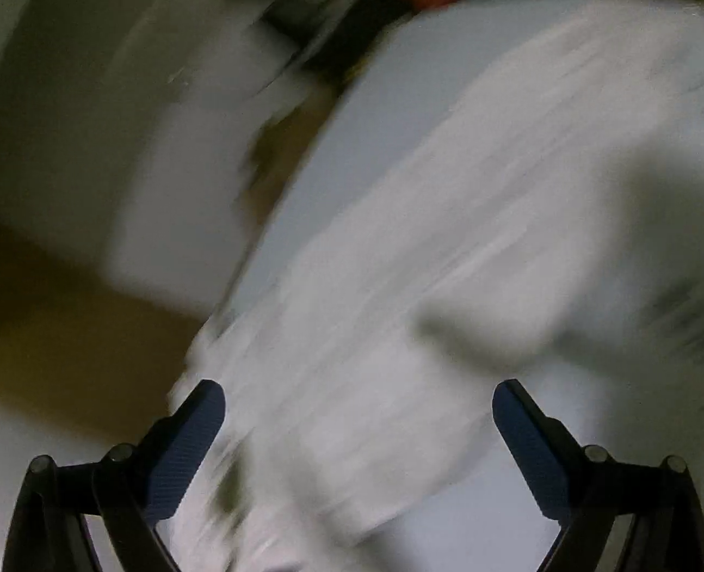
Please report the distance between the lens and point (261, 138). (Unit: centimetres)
Point (261, 138) sits about 142.8 cm away.
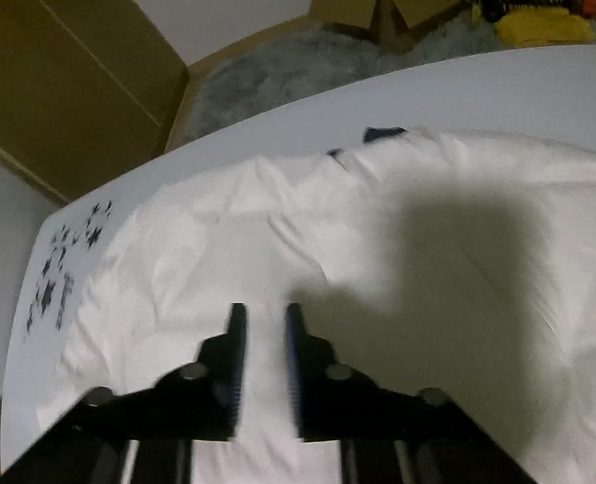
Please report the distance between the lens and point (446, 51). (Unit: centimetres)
Point (446, 51) sits about 84.0 cm away.
